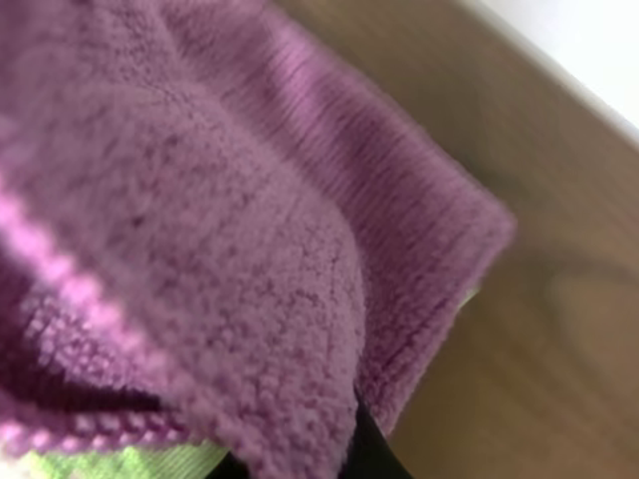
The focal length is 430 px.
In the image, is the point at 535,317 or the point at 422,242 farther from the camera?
the point at 535,317

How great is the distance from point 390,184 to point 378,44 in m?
0.08

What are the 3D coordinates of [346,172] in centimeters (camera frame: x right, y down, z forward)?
(1.1, -2.6, 17.1)

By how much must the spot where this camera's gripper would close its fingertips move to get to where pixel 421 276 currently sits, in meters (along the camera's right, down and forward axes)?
(0.042, -0.020, 0.068)

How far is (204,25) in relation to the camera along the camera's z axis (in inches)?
6.81

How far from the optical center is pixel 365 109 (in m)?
0.18

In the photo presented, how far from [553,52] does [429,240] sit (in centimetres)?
14.4

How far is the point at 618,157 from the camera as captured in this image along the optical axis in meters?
0.23

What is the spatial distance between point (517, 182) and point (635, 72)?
0.11 metres

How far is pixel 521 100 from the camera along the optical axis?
0.728 feet

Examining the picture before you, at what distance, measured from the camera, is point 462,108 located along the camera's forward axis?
21.1 cm

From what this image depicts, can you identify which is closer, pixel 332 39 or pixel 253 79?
pixel 253 79

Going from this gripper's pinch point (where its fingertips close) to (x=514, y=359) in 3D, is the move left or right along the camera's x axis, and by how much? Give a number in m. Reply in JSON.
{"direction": "right", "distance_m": 0.093}

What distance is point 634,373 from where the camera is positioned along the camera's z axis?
217mm

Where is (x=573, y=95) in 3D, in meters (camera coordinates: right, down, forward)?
(0.135, -0.077, 0.232)

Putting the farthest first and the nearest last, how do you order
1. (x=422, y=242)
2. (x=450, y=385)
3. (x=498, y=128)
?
1. (x=498, y=128)
2. (x=450, y=385)
3. (x=422, y=242)

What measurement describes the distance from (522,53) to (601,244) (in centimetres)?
10.6

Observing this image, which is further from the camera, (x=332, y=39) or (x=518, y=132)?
(x=518, y=132)

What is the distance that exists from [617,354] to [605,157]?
4.01 inches

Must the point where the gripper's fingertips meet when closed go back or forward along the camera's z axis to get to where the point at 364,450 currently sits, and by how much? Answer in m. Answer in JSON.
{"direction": "back", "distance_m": 0.034}

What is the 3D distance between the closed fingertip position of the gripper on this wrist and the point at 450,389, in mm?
116

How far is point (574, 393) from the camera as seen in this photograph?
206mm

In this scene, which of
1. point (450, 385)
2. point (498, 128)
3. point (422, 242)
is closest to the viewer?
point (422, 242)

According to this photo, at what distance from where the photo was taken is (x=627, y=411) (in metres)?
0.21

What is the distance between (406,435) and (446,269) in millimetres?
73

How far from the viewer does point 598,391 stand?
0.21 metres

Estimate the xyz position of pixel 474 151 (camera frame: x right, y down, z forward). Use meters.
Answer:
(0.075, -0.043, 0.210)
